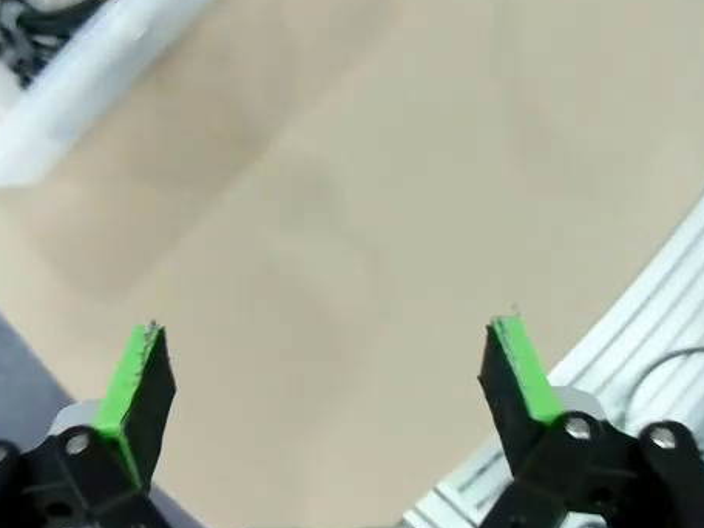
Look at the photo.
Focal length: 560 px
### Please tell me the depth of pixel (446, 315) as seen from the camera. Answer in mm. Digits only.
393

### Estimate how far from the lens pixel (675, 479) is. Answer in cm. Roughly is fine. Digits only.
9

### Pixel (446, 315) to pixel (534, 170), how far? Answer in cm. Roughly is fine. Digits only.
12

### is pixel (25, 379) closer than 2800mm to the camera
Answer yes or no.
Yes.

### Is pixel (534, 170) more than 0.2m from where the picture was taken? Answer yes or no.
Yes.

